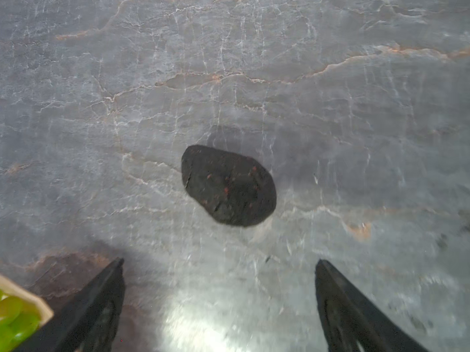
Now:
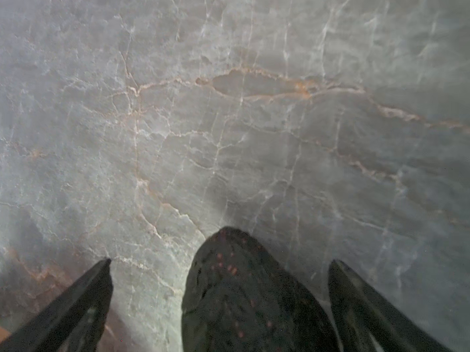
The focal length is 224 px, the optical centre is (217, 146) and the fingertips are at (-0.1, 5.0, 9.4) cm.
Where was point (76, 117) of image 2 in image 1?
[58, 128]
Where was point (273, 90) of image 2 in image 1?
[201, 81]
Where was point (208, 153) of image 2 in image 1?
[170, 123]
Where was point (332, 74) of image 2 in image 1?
[228, 68]
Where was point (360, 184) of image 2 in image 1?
[249, 115]
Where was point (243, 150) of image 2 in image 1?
[191, 115]
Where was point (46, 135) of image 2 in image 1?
[26, 150]
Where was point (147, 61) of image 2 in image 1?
[117, 78]
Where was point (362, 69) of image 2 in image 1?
[240, 64]
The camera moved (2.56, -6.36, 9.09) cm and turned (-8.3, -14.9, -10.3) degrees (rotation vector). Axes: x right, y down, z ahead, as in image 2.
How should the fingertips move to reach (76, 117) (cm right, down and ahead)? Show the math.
Same point in image 1: (58, 128)
Lens distortion: small
Corrected for the turn = (58, 128) rotated by (8.3, 14.9, 10.3) degrees = (138, 79)
Parallax in x = 138 - 76 = 62 px
Pixels from centre = 138 - 217 = -79 px
Depth = (focal length * move right - pixels from centre * move ahead) / parallax = (224 * 2.56 - (-79) * 9.09) / 62 = (573.44 - (-718.11)) / 62 = 1291.55 / 62 = 20.8 cm
Right of the camera ~ -13.1 cm
Down from the camera ~ -2.5 cm
From the fingertips = (right, down, depth) - fingertips = (-13.1, -2.5, 20.8) - (-0.1, 5.0, 9.4) = (-13.0, -7.5, 11.4) cm
Between the fingers? no
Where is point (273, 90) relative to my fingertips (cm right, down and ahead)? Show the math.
Same point in image 1: (201, 81)
Lens distortion: small, but non-square pixels can throw off triangulation
Estimated depth ~ 12.7 cm
Right of the camera ~ 3.2 cm
Down from the camera ~ -3.0 cm
From the fingertips = (right, down, depth) - fingertips = (3.2, -3.0, 12.7) - (-0.1, 5.0, 9.4) = (3.3, -8.0, 3.3) cm
Between the fingers? no
